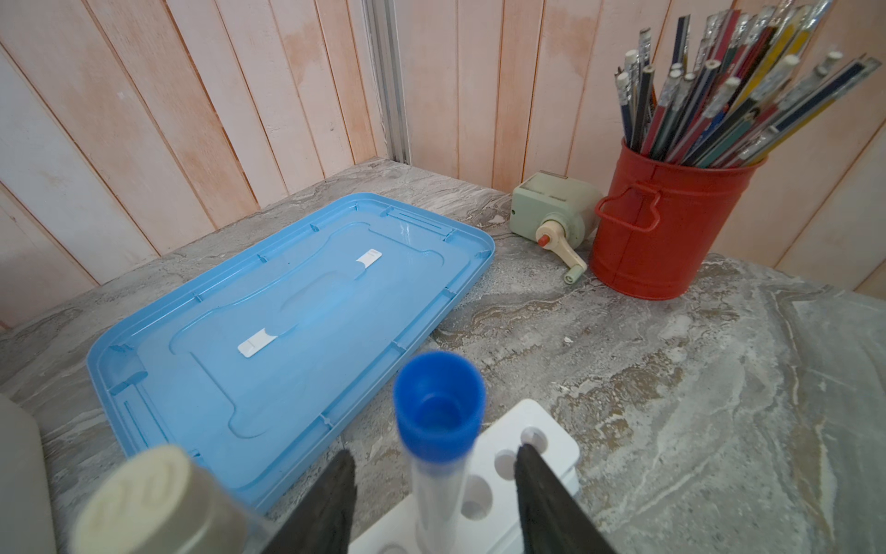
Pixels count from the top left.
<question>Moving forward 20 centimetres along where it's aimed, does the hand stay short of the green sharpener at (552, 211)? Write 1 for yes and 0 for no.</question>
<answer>1</answer>
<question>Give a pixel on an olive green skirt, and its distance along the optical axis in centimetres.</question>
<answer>I can't tell, because I don't see any olive green skirt.</answer>
